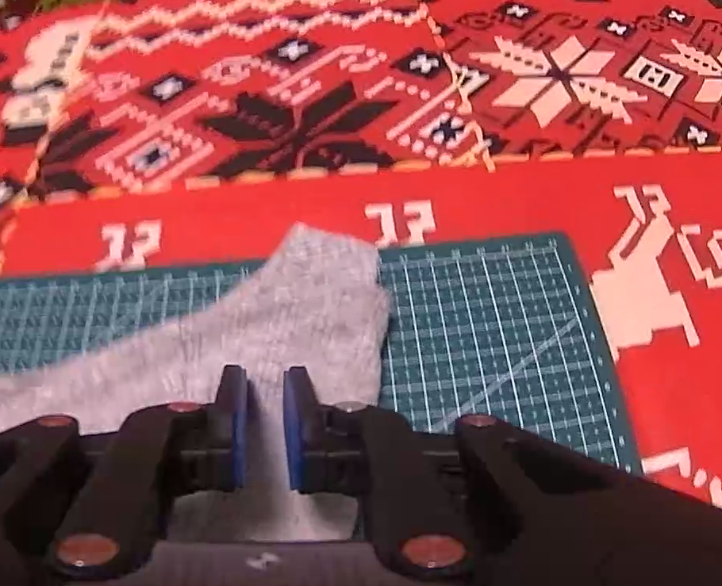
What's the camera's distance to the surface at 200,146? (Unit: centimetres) 28.9 centimeters
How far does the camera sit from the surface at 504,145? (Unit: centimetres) 28.6 centimeters
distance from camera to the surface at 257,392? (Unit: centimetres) 17.9 centimeters
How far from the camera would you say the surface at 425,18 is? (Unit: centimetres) 36.0 centimeters
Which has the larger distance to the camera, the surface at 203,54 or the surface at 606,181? The surface at 203,54
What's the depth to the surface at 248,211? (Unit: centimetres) 26.3 centimeters
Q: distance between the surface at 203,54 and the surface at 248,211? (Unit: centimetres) 14.7 centimeters
